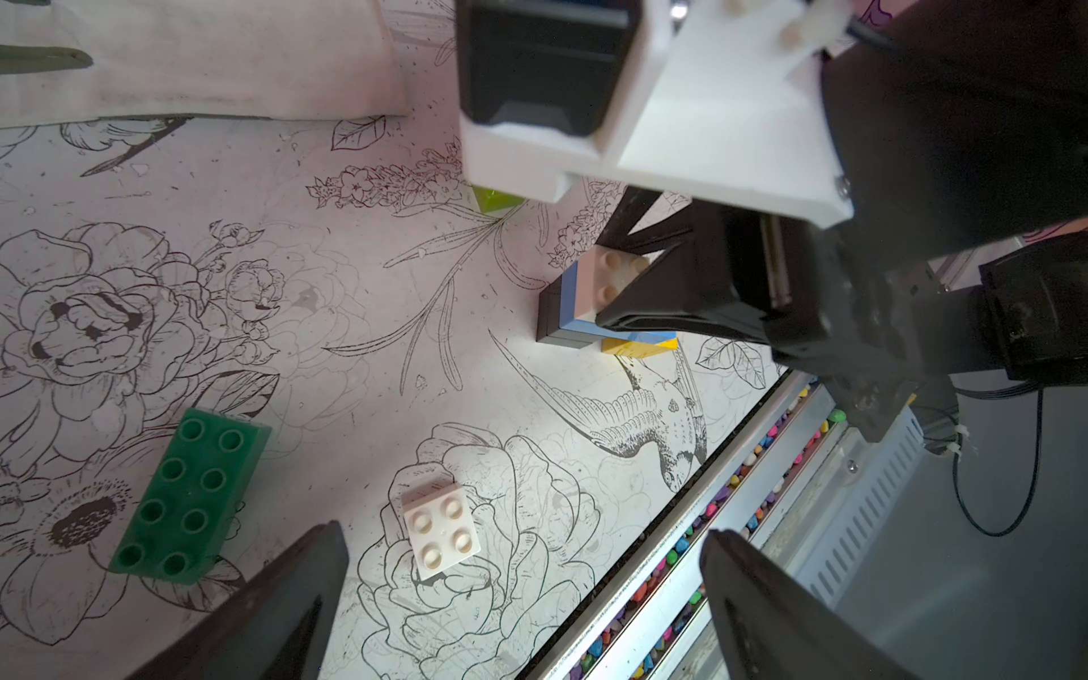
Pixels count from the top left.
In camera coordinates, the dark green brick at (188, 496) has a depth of 16.4 cm.
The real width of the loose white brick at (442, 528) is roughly 3.2 cm.
